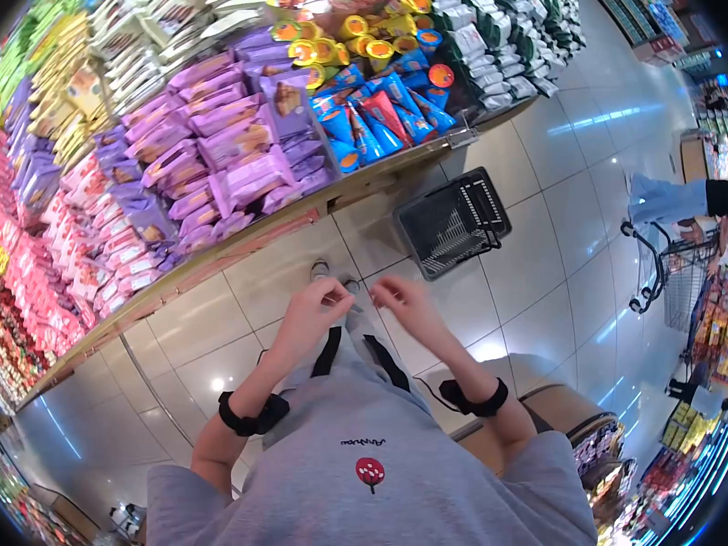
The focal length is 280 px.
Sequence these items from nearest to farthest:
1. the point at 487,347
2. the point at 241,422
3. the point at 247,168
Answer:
1. the point at 241,422
2. the point at 247,168
3. the point at 487,347

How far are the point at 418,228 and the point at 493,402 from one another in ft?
3.827

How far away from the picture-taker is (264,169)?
385mm

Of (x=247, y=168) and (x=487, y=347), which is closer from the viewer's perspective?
(x=247, y=168)

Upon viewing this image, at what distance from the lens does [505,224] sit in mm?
1203

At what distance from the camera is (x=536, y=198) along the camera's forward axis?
1.490m

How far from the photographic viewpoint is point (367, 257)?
1.338 meters

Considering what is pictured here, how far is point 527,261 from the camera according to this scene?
1488mm

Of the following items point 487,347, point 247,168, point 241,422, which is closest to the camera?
point 241,422

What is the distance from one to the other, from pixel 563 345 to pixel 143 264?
2386 millimetres

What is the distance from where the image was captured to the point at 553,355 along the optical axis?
166.5 cm

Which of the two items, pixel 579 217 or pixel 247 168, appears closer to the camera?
pixel 247 168

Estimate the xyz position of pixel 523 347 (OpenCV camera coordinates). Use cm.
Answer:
(105.7, 49.3, 159.3)

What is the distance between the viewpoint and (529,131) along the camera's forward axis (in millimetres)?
1462

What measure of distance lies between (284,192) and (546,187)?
178.7 centimetres

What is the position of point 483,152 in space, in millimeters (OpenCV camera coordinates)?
(694, -698, 1414)

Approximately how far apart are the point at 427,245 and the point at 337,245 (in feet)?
1.524

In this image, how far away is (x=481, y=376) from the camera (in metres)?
0.326

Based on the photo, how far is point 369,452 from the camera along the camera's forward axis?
0.200 meters

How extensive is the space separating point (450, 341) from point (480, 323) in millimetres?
1353

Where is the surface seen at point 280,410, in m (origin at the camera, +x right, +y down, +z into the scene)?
(-0.118, 0.197, 0.352)

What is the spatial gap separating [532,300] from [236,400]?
174.9cm

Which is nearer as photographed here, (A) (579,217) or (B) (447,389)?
(B) (447,389)
